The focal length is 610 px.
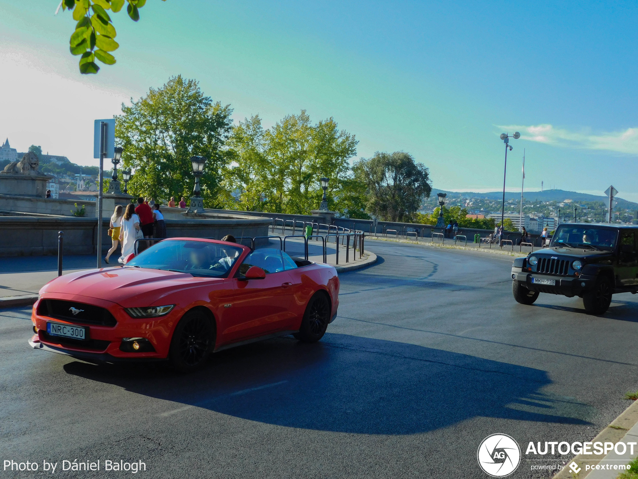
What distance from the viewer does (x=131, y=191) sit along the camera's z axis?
6247 cm

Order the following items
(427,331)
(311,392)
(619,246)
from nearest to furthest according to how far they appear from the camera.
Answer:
1. (311,392)
2. (427,331)
3. (619,246)

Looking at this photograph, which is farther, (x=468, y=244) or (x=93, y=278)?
(x=468, y=244)

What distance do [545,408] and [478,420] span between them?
909mm

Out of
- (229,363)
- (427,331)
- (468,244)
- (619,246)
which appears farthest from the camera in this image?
(468,244)

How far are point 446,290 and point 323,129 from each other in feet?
187

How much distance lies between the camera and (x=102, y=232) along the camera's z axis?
18469 mm

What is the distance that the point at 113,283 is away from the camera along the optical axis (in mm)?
6367

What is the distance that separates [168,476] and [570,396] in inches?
174

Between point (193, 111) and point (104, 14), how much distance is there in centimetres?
6024

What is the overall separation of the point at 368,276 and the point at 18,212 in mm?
18071

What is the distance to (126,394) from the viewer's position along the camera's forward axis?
18.5ft

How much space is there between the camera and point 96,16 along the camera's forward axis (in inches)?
163

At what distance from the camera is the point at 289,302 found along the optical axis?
792 centimetres

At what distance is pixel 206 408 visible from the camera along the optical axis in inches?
210

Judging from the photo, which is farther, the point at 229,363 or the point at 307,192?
the point at 307,192

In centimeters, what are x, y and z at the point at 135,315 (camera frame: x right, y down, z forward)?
(-180, 75, 595)

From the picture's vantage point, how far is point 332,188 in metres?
72.4

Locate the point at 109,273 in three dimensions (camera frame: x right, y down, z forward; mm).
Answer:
(-2356, 387, 6828)

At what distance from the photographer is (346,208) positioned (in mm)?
75312

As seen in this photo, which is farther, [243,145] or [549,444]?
[243,145]

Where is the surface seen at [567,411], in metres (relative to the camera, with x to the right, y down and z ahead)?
(2.40, 1.66, 5.86)

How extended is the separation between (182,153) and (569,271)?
172 feet
